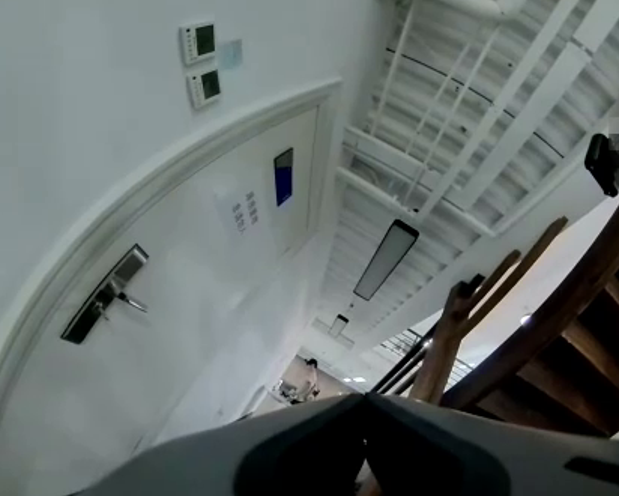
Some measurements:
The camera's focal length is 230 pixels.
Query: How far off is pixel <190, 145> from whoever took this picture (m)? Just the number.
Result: 0.589
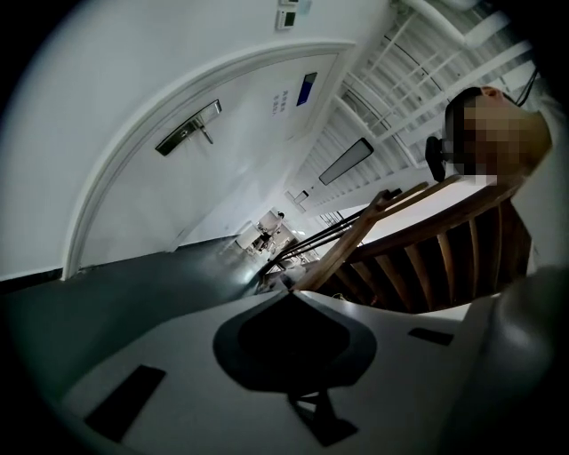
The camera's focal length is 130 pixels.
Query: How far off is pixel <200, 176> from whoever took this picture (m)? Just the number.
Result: 0.783
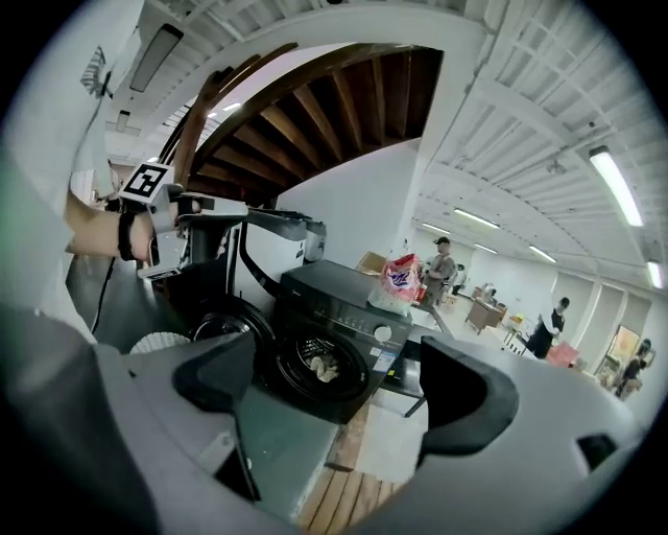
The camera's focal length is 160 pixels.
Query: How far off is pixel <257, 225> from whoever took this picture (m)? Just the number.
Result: 0.846
